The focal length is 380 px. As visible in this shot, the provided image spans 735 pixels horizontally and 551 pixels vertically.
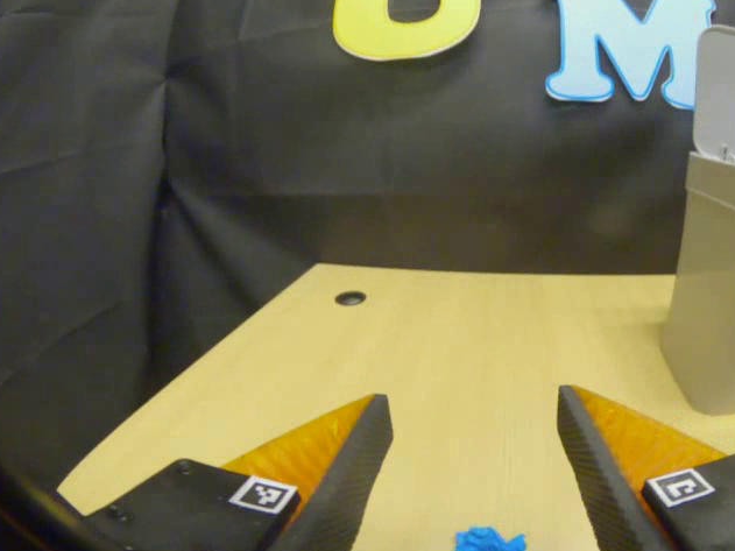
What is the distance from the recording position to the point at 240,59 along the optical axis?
71.1cm

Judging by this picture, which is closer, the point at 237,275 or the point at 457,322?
the point at 457,322

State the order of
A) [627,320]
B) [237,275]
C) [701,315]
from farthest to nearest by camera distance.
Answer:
1. [237,275]
2. [627,320]
3. [701,315]

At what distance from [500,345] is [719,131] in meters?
0.468

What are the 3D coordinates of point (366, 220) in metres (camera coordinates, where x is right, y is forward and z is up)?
(-0.004, 0.784, 0.131)

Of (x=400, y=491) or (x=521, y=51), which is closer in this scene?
(x=400, y=491)

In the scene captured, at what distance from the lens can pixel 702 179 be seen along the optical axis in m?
0.284

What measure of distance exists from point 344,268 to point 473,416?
539 mm

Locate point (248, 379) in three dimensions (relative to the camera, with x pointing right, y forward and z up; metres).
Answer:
(-0.175, 0.495, -0.166)

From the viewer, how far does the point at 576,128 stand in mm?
542

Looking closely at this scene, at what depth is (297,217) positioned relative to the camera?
0.843m

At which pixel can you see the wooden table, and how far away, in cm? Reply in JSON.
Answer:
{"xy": [468, 329], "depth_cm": 56.5}

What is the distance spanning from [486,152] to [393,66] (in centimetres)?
26.5

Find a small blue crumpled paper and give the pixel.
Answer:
[488, 549]

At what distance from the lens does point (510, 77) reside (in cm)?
54.3

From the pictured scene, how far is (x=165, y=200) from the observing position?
958 millimetres

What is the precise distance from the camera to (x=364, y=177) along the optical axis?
73.8cm

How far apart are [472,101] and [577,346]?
0.515 m

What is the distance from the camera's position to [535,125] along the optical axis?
1.864 feet
